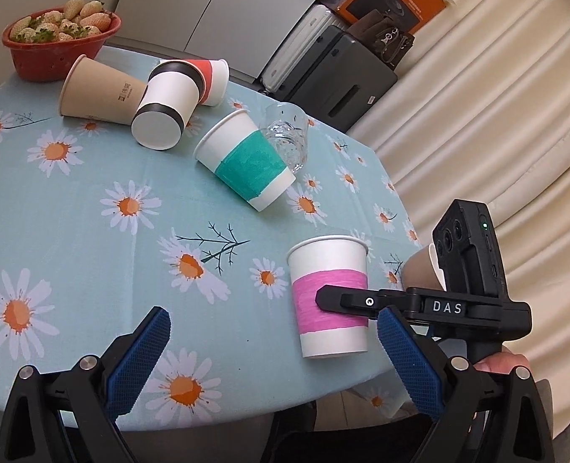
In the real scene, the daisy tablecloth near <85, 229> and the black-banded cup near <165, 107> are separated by 5.3 in, point to point.
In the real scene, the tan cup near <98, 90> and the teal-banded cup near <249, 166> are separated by 7.0 in, point to point.
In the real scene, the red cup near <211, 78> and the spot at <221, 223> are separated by 7.7 in, point to point.
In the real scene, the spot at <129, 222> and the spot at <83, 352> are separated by 4.4 in, point to point.
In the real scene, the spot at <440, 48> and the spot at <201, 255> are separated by 55.1 in, point to point.
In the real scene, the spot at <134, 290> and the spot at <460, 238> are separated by 10.1 in, point to point.
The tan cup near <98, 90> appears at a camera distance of 6.9 in.
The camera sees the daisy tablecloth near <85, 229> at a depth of 6.4 in.
